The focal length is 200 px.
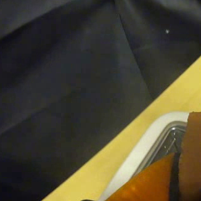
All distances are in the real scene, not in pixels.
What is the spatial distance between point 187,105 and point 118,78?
1.538 feet

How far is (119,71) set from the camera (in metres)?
0.848

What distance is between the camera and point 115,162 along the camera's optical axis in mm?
414

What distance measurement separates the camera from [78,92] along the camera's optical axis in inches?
32.83

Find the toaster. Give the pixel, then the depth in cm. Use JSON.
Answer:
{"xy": [149, 142], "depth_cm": 22.7}

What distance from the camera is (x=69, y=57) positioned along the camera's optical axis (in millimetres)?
750

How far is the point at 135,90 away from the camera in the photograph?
3.007 feet

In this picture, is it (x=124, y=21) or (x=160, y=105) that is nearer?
(x=160, y=105)

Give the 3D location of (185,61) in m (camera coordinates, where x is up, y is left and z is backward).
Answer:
(0.176, -0.326, -0.722)

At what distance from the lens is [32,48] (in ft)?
2.244

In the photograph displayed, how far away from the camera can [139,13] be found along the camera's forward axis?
2.291 ft

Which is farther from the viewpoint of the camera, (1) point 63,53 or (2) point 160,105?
(1) point 63,53

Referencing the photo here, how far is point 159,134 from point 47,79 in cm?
61.9

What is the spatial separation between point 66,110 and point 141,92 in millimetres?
356

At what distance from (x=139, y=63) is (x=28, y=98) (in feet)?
1.644

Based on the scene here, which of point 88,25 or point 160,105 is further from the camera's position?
point 88,25

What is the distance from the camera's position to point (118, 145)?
0.439 metres

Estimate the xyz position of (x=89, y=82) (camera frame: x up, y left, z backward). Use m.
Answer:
(0.081, 0.045, -0.829)
